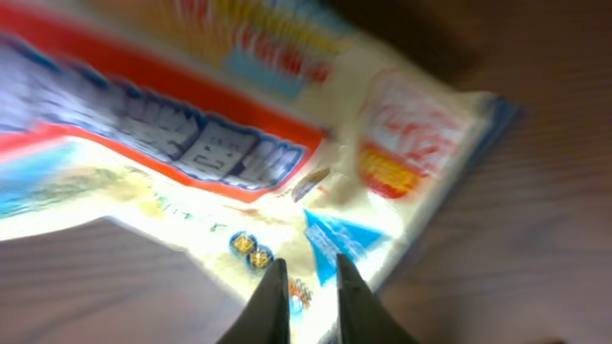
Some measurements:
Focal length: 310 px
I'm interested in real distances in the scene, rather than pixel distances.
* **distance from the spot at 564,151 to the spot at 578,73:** 4.8 cm.
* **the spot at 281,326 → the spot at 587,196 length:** 23.1 cm.
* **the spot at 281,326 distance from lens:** 7.7 cm.
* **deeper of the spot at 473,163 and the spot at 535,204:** The spot at 535,204.
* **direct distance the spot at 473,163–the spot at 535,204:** 6.7 cm.
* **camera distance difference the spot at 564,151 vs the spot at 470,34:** 4.7 cm.
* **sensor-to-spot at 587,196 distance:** 20.3 cm.
